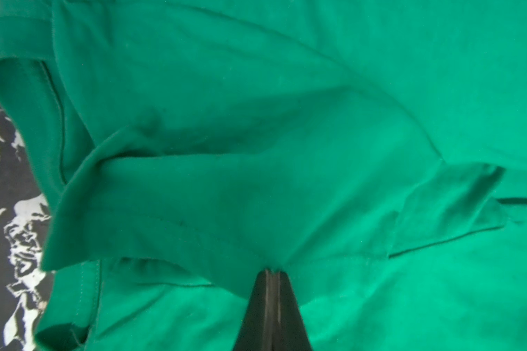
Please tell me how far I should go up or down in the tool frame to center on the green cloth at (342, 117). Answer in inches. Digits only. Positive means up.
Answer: 2.0
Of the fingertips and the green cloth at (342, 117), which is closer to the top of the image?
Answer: the green cloth at (342, 117)
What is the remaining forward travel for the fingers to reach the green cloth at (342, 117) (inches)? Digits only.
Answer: 1.9
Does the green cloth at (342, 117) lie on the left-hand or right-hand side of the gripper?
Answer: right
